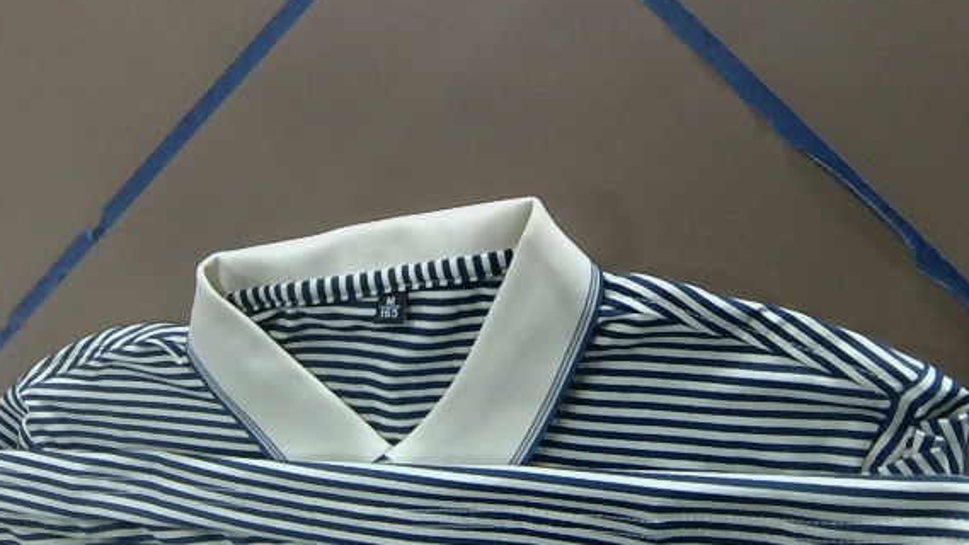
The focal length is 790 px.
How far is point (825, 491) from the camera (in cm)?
27.2
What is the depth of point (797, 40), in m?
0.300
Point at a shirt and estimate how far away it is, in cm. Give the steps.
Position in the image: (419, 401)
Edge pixels: (5, 393), (967, 392)
Size in pixels = √((967 − 5)² + (393 − 392)²) = 962 px
True size ≈ 42.3 cm
Depth = focal length × true size / size in pixels = 790 × 42.3 / 962 = 34.7 cm
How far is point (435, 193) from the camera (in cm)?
34.2
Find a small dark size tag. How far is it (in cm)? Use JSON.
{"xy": [389, 304], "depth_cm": 33.4}
